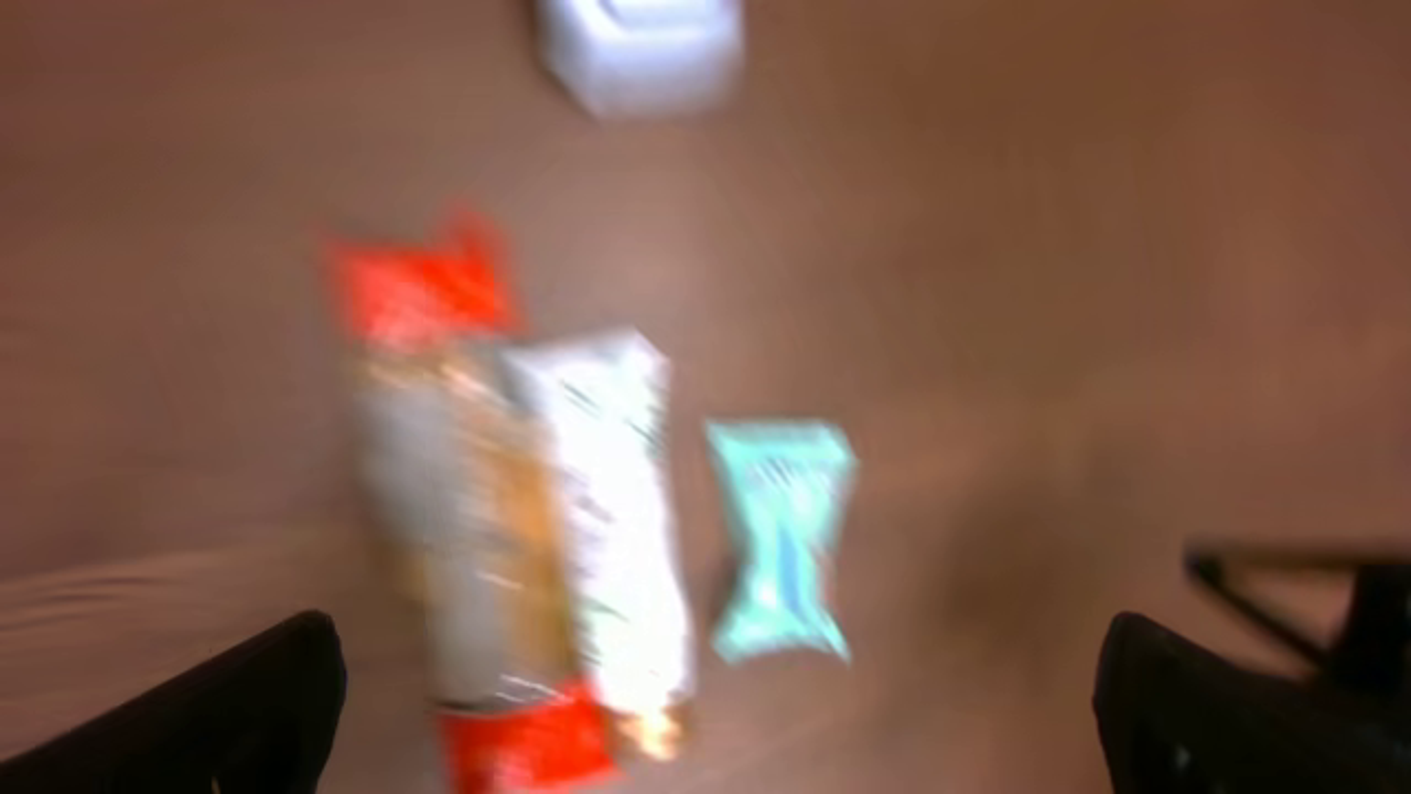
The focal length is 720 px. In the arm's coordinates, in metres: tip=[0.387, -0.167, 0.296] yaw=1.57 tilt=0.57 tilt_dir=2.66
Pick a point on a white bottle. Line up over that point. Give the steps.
White bottle: pixel (644, 56)
Going straight down, the gripper lands at: (549, 486)
Offset right in the picture ≈ 0.049 m
Offset up in the picture ≈ 0.240 m
Picture right, in the arm's axes = (cos(yaw), sin(yaw)) = (cos(1.57), sin(1.57)) = (0.001, 1.000)
Picture up, in the arm's axes = (-sin(yaw), cos(yaw)) = (-1.000, 0.001)
Move = offset right * picture right + offset up * picture up = 0.049 * (0.001, 1.000) + 0.240 * (-1.000, 0.001) = (-0.240, 0.049) m
Goal = tip + move = (0.387, -0.167) + (-0.240, 0.049) = (0.147, -0.118) m
Distance to move = sqrt((-0.240)^2 + 0.049^2) = 0.245 m
Lined up already (within 0.02 m)? 0.245 >= 0.02, so no
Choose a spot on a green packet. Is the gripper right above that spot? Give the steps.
Green packet: pixel (785, 462)
Going straight down, the gripper lands at: (549, 486)
Offset right in the picture ≈ 0.133 m
Offset up in the picture ≈ 0.012 m
Picture right, in the arm's axes = (cos(yaw), sin(yaw)) = (cos(1.57), sin(1.57)) = (0.001, 1.000)
Picture up, in the arm's axes = (-sin(yaw), cos(yaw)) = (-1.000, 0.001)
Move = offset right * picture right + offset up * picture up = 0.133 * (0.001, 1.000) + 0.012 * (-1.000, 0.001) = (-0.012, 0.133) m
Goal = tip + move = (0.387, -0.167) + (-0.012, 0.133) = (0.375, -0.034) m
Distance to move = sqrt((-0.012)^2 + 0.133^2) = 0.134 m
Lined up (within 0.02 m)? 0.134 >= 0.02, so no
